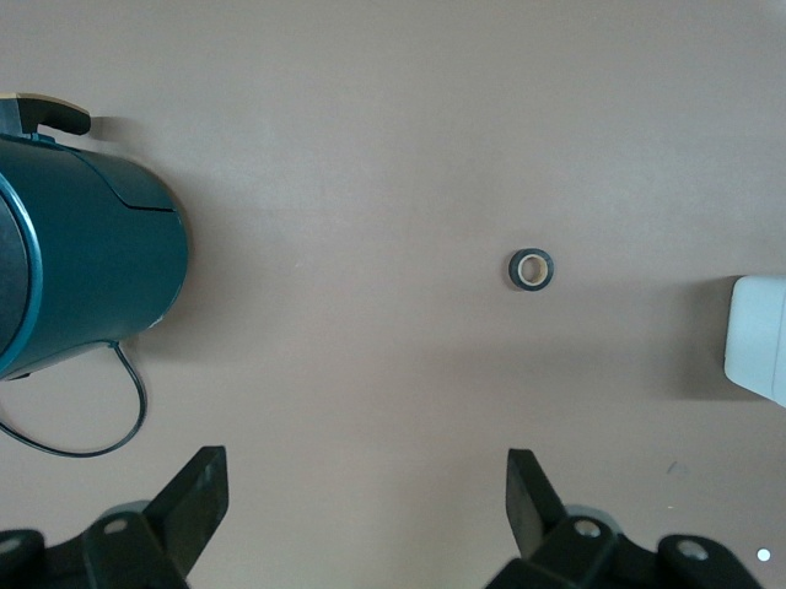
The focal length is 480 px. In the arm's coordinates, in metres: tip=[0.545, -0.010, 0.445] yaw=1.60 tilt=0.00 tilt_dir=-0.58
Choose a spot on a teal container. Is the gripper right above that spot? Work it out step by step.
Teal container: pixel (93, 248)
Going straight down, the gripper lands at: (389, 317)
Error right in the image: about -0.253 m
Error up in the image: about 0.088 m
Image right, in the arm's axes = (cos(yaw), sin(yaw)) = (cos(1.60), sin(1.60)) = (-0.029, 1.000)
Image up, in the arm's axes = (-sin(yaw), cos(yaw)) = (-1.000, -0.029)
Move = error right * image right + error up * image up = -0.253 * (-0.029, 1.000) + 0.088 * (-1.000, -0.029) = (-0.081, -0.256) m
Target = tip + move = (0.545, -0.010) + (-0.081, -0.256) = (0.464, -0.266) m
Length of the move = sqrt((-0.081)^2 + (-0.256)^2) = 0.269 m
Lined up (within 0.02 m)? 0.269 >= 0.02, so no
